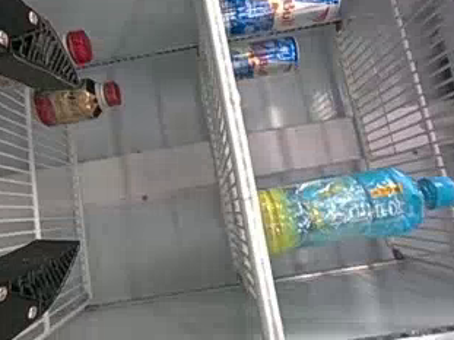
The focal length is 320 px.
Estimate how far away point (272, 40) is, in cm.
47.3
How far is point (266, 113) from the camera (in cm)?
64.4
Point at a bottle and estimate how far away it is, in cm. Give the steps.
Position in the image: (370, 205)
Endpoints: (355, 174), (365, 235)
Span in pixels = √((365 - 355)² + (235 - 174)²) = 62 px
Actual span ≈ 5.9 cm
Depth = focal length · actual span / span in pixels = 320 · 5.9 / 62 = 30.5 cm
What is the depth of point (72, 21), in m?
0.498
